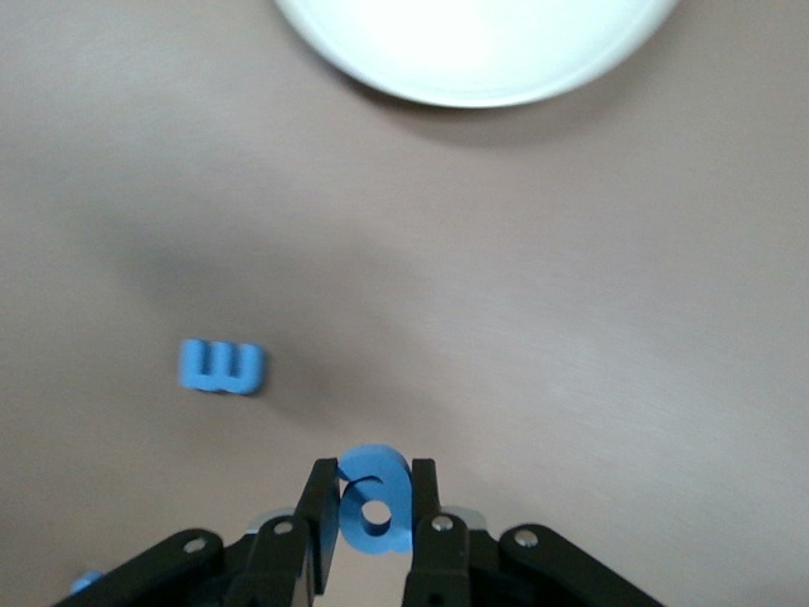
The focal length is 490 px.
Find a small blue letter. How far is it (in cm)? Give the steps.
Location: (211, 367)
Opposite edges: (180, 363), (263, 371)
Apparent span = √((263 − 180)² + (371 − 363)²) = 83 px
Physical span ≈ 4.0 cm
Depth = focal length × physical span / apparent span = 490 × 4.0 / 83 = 23.6 cm
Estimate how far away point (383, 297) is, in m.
0.24
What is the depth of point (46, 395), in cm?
24.2
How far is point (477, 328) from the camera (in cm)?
23.9
